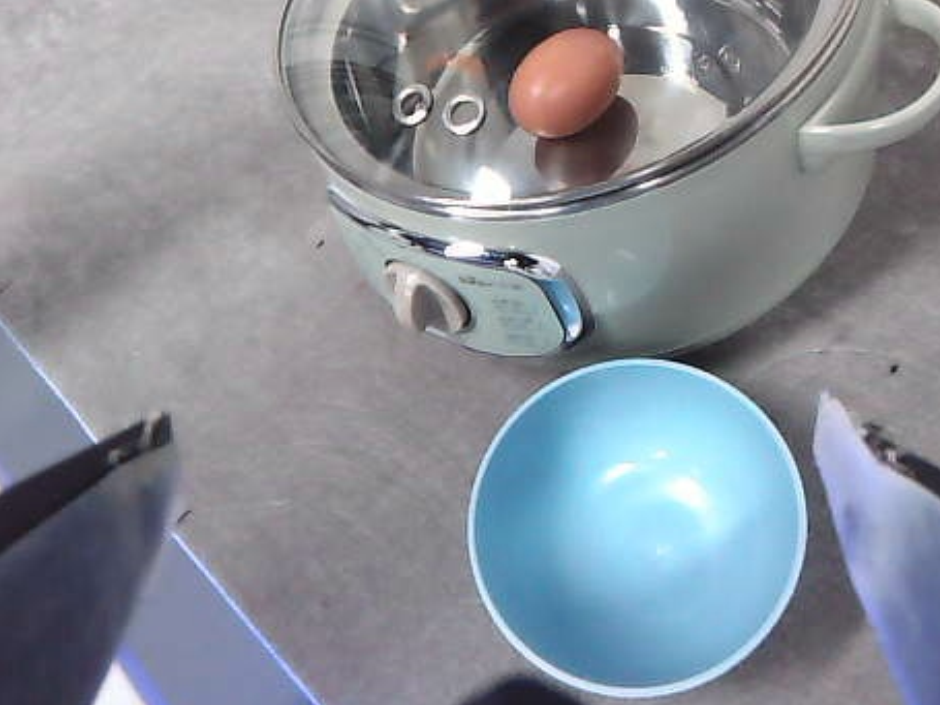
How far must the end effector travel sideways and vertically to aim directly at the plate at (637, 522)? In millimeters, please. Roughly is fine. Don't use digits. Right by fifty-two millimetres, then down by one hundred sixty millimetres.
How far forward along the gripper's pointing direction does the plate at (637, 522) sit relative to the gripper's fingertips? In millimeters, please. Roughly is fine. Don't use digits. One hundred ninety-four millimetres.
